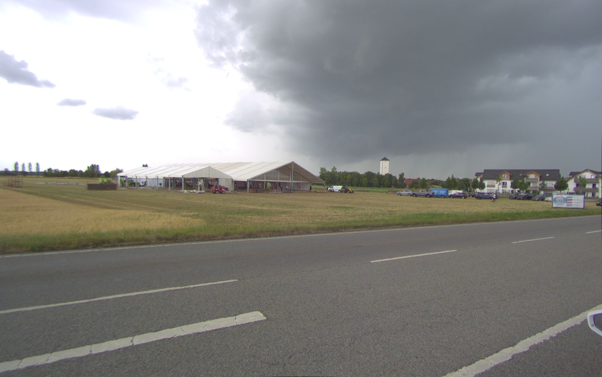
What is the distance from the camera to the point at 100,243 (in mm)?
7711

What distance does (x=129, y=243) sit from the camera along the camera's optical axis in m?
8.06

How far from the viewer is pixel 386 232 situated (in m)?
10.6

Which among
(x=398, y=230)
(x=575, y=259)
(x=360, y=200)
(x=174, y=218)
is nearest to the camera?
(x=575, y=259)

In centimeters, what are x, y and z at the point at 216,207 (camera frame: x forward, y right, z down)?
(2717, -766, 142)

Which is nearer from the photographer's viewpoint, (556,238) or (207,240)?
(207,240)

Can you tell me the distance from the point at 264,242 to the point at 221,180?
6212cm

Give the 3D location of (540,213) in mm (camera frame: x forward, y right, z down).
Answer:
(21075, 16214, 1475)

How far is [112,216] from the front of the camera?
14.1m

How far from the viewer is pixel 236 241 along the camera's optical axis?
8.66 metres

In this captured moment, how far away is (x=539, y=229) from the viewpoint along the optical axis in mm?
12428

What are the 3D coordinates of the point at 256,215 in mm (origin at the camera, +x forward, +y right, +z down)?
(20788, -3112, 1595)

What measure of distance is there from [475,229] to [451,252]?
5.40 m

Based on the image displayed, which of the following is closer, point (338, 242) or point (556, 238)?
point (338, 242)

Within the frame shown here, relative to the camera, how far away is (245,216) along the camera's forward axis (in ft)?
64.3

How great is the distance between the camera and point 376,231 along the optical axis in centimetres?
1106

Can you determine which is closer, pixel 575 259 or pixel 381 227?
pixel 575 259

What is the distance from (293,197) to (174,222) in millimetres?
34423

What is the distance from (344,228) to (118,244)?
23.7ft

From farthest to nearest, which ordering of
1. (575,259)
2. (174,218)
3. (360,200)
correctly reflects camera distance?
(360,200), (174,218), (575,259)

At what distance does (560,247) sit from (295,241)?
731 centimetres

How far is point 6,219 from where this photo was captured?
12.8m

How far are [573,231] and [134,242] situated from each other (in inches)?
608
